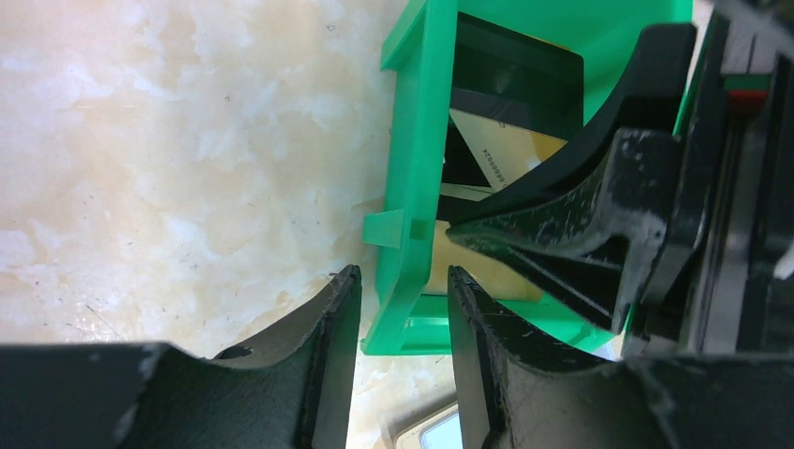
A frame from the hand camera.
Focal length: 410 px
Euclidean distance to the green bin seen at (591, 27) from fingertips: 15.6 centimetres
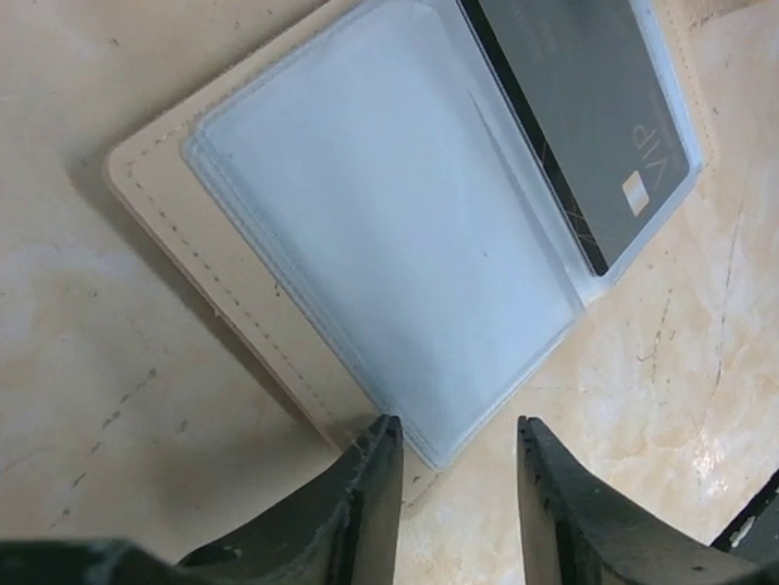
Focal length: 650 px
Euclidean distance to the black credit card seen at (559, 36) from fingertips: 10.2 centimetres
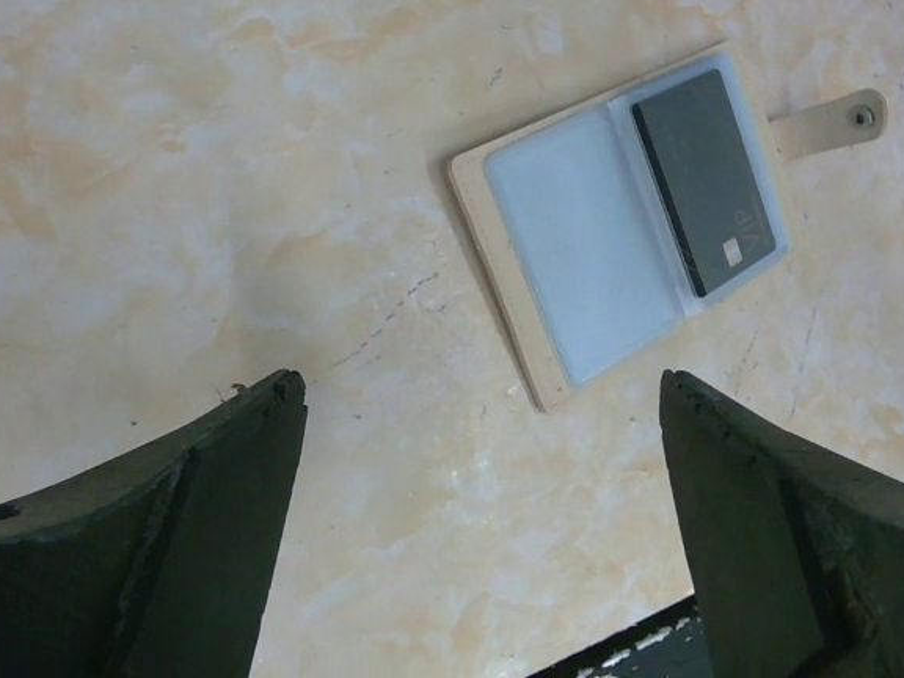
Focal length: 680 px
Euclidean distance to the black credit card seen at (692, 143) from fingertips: 18.2 centimetres
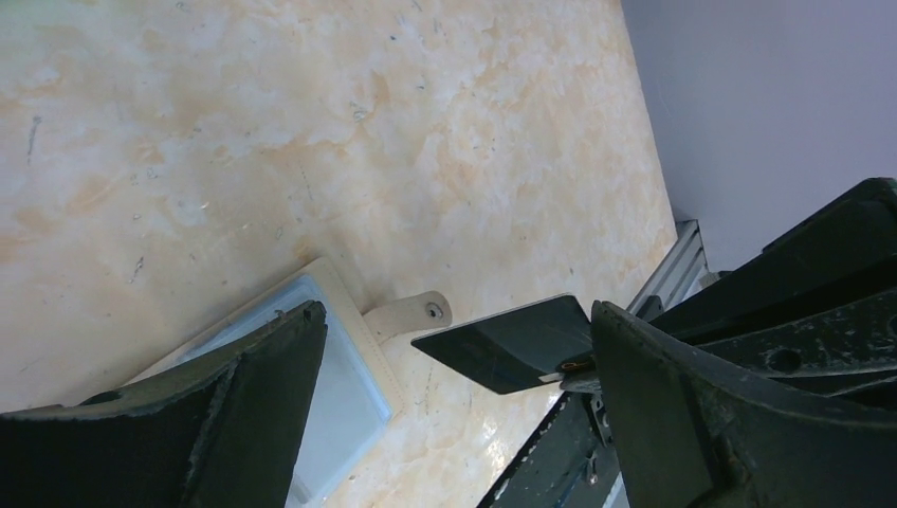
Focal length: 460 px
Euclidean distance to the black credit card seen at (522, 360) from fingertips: 5.8 centimetres
